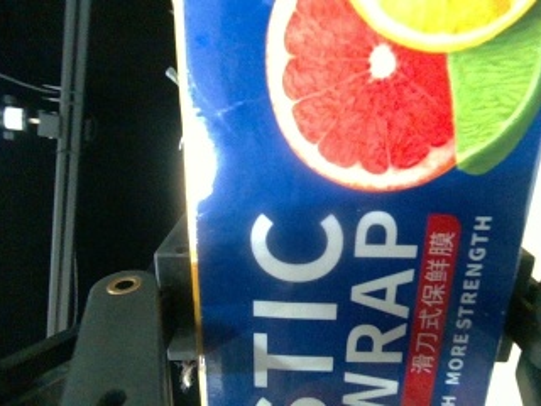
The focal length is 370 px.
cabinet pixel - no cabinet visible
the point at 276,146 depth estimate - 62 mm
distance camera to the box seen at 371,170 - 62 mm
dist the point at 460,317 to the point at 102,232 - 886 mm
